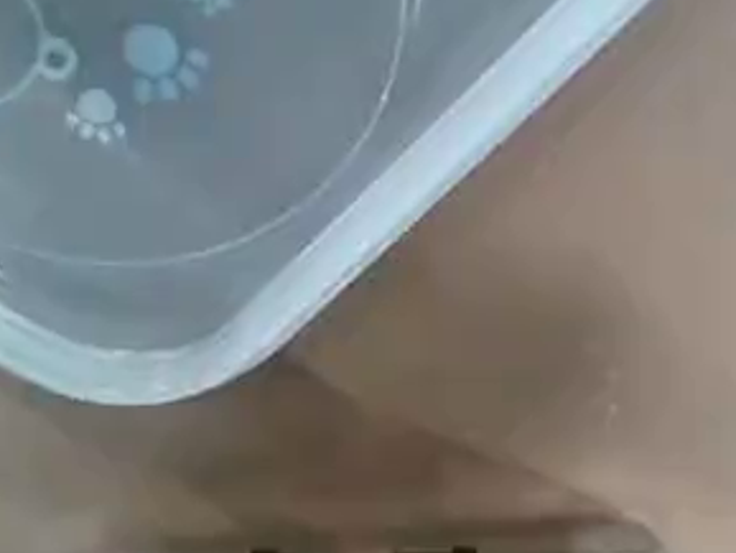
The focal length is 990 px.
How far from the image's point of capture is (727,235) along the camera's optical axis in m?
0.160

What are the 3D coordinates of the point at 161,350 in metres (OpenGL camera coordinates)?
(-0.035, -0.013, -0.172)

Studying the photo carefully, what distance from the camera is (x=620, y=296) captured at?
167 millimetres

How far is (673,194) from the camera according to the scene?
155mm

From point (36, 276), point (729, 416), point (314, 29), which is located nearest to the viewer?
point (314, 29)

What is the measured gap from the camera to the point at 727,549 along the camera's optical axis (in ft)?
0.678

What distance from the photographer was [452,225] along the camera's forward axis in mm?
158

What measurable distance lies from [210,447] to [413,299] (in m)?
0.051

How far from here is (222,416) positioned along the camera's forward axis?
183mm

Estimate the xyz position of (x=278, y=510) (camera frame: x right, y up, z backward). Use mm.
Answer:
(-18, -47, -198)

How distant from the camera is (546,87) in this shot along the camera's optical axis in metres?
0.144

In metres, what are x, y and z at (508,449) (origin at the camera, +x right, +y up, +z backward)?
(0.027, -0.033, -0.188)

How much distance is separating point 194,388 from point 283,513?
39mm

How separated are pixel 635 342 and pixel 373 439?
52mm

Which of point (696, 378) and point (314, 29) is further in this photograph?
point (696, 378)

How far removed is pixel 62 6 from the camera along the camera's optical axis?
0.137 meters

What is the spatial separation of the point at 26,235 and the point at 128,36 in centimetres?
3.9

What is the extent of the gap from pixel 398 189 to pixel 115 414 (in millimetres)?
71

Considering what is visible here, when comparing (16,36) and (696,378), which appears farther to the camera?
(696,378)

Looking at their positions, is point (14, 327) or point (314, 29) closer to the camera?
point (314, 29)

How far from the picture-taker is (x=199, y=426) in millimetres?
184

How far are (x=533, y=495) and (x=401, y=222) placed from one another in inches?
2.82

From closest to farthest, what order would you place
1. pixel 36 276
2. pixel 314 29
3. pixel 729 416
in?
pixel 314 29 → pixel 36 276 → pixel 729 416
